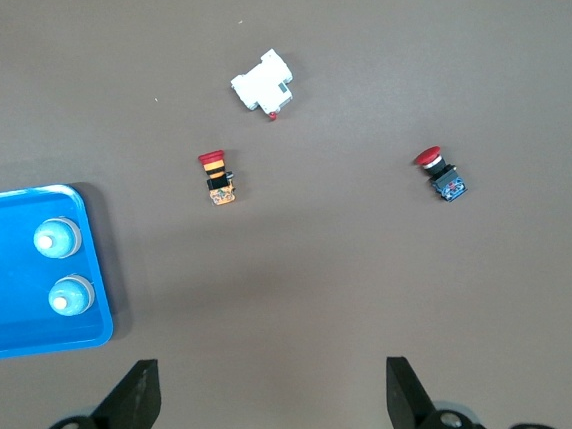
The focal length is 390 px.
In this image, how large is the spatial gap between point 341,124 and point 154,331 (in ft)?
1.48

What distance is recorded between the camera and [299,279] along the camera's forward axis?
613 millimetres

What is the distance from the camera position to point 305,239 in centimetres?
60.1

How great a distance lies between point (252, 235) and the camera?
60.6cm

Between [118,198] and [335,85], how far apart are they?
373mm

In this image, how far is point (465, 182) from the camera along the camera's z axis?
0.57 metres

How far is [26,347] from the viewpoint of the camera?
635mm

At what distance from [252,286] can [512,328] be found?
1.391ft

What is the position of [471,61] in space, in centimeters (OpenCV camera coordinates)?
(26.4, -21.8, 54.3)

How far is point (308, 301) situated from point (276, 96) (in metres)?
0.32

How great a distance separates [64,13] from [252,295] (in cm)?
50.0

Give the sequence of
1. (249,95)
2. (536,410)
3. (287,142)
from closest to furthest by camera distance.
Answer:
(249,95) < (287,142) < (536,410)

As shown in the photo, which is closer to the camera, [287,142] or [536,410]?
[287,142]

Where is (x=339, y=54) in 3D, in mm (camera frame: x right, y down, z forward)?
(77, -228, 555)

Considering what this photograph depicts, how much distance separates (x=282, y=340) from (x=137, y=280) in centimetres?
25.5

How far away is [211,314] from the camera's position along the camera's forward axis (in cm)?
63.2

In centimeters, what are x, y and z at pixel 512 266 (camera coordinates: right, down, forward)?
(35.3, 8.1, 58.6)

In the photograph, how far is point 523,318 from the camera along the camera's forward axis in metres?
0.60

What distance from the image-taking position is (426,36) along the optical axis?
0.54 m

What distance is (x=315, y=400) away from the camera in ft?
2.12

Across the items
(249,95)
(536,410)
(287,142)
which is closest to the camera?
(249,95)

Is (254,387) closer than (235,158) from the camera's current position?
No

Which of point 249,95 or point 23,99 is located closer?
point 249,95
